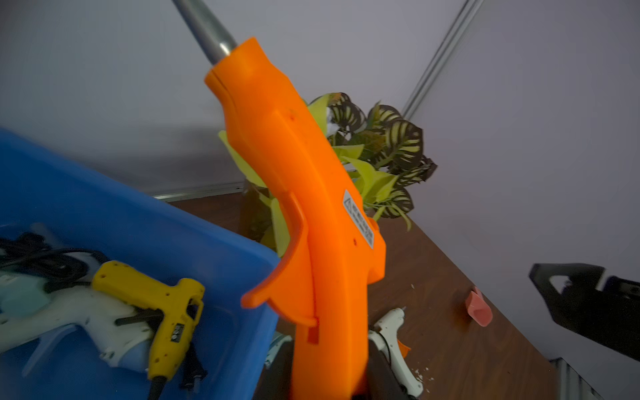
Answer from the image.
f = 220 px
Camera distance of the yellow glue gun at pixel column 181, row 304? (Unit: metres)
Looks like 0.267 m.
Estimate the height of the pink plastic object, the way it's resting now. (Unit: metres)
I'd say 0.025 m.
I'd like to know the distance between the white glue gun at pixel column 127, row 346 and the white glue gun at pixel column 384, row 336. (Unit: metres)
I get 0.345 m.
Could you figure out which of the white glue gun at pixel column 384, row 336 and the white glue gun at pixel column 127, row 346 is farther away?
the white glue gun at pixel column 384, row 336
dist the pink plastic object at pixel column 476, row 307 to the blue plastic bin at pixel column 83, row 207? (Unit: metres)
Straight line: 0.728 m.
